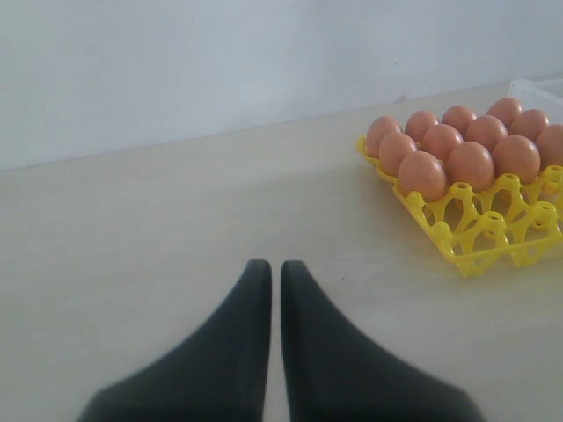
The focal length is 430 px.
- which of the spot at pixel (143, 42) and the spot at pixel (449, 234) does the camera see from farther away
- The spot at pixel (143, 42) is the farther one.
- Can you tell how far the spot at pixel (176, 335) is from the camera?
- The depth is 10.4 inches.
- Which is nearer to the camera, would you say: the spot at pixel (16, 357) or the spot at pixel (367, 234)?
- Looks like the spot at pixel (16, 357).
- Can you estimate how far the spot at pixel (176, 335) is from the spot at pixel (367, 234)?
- I get 6.3 inches.
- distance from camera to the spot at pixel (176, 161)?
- Around 19.1 inches.
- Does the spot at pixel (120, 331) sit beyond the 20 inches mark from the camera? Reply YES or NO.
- NO
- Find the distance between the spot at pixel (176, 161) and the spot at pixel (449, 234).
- It's about 12.2 inches.
